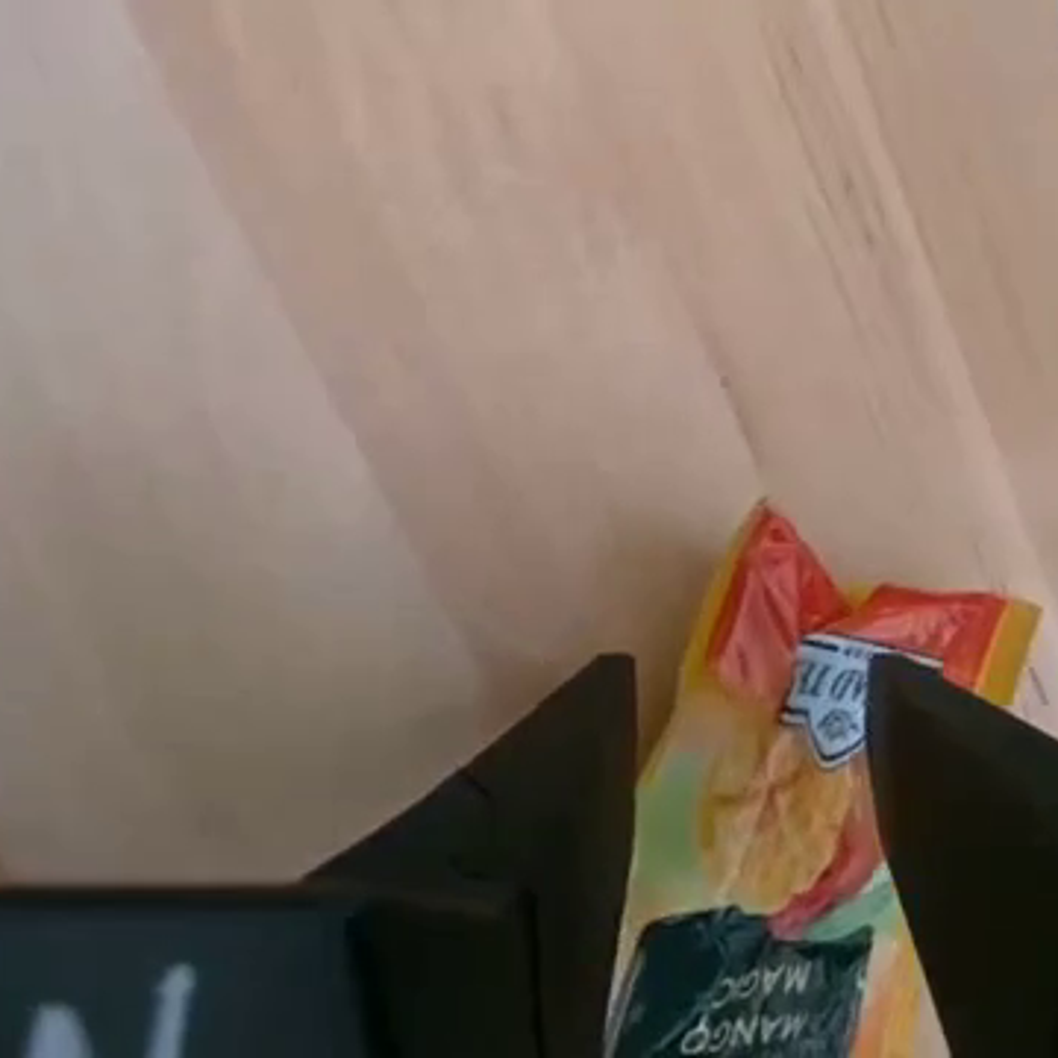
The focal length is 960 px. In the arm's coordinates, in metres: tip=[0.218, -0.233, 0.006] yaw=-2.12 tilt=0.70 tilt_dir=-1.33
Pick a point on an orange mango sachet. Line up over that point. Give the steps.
Orange mango sachet: at (809, 794)
Going straight down, the gripper lands at: (756, 703)
Error right in the picture ~ 0.010 m
Error up in the picture ~ -0.012 m
Picture right, in the arm's axes = (cos(yaw), sin(yaw)) = (cos(-2.12), sin(-2.12)) = (-0.522, -0.853)
Picture up, in the arm's axes = (-sin(yaw), cos(yaw)) = (0.853, -0.522)
Move = error right * picture right + error up * picture up = 0.010 * (-0.522, -0.853) + (-0.012) * (0.853, -0.522) = (-0.015, -0.002) m
Goal = tip + move = (0.218, -0.233) + (-0.015, -0.002) = (0.203, -0.235) m
Length of the move = sqrt((-0.015)**2 + (-0.002)**2) = 0.015 m
Lined up already (within 0.02 m)? 0.015 < 0.02, so yes
